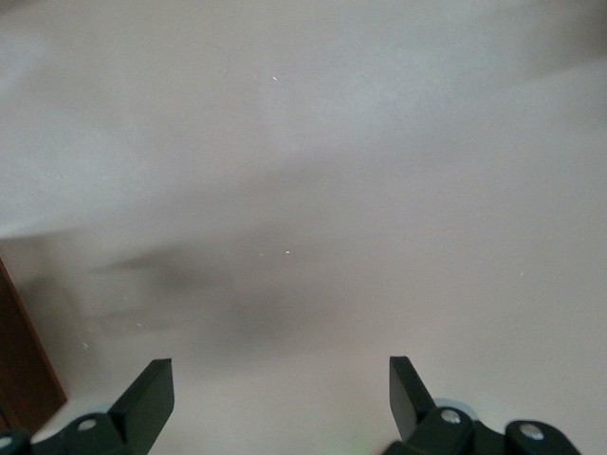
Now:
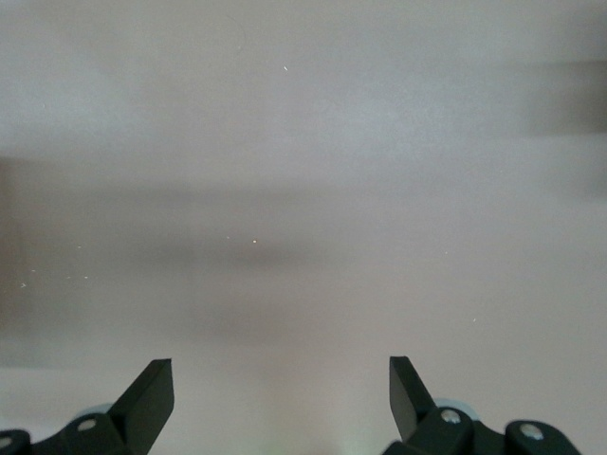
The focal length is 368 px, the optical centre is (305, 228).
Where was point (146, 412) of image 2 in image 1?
on the gripper
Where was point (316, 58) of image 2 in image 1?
[302, 60]
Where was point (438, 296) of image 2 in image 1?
[480, 259]
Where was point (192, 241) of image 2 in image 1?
[228, 266]
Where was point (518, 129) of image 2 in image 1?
[521, 74]
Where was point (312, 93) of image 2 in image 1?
[307, 95]
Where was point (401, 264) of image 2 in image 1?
[436, 238]
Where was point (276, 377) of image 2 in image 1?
[341, 374]
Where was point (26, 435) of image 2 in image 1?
on the gripper
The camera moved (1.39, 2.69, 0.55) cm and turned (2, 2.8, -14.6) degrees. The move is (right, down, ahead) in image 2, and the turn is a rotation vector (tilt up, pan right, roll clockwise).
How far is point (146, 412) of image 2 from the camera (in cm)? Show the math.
Same point in image 1: it moves with the camera, so can't triangulate
Depth by eye ≈ 12.5 cm
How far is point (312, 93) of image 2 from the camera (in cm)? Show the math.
Same point in image 1: (307, 95)
Lens distortion: small
With the camera's turn undone = (307, 95) rotated by (-2, -2.8, 14.6) degrees = (321, 112)
Shift in y = 112 − 93 = 19 px
Pixels from centre = 112 − 228 = -116 px
Depth = (focal length × move down − pixels from centre × move ahead) ÷ shift = (368 × 2.69 − (-116) × 0.55) ÷ 19 = (989.92 − (-63.8)) ÷ 19 = 1053.72 ÷ 19 = 55.5 cm
